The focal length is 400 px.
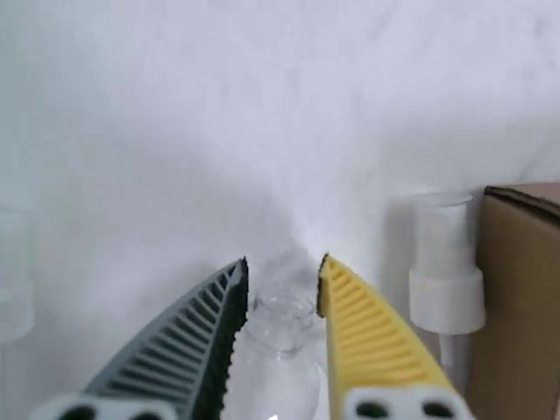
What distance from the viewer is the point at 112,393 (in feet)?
0.264

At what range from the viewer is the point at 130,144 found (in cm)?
13.1

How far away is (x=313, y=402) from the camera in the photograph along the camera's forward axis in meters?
0.156

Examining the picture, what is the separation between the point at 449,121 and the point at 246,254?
0.081 m

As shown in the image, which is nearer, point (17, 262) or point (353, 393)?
point (353, 393)

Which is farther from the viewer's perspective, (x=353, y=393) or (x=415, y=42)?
(x=415, y=42)

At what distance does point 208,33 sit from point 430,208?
87 mm

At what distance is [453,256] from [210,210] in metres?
0.080

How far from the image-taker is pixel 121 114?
0.423ft

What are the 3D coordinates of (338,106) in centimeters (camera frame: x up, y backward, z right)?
(3.3, -12.9, 1.9)

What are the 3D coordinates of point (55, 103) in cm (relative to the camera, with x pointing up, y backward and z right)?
(3.3, -12.6, -7.0)

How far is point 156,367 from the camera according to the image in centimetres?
8.6

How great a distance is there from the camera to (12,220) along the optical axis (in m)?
0.128

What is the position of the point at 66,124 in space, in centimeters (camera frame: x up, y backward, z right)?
(2.7, -12.8, -6.9)

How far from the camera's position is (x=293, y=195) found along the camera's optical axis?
0.445 ft

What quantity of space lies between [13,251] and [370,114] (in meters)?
0.123

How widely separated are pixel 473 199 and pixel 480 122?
2.5 centimetres

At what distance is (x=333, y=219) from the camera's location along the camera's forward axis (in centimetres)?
13.8

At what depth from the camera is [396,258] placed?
14.0cm

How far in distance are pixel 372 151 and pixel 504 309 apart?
0.213ft
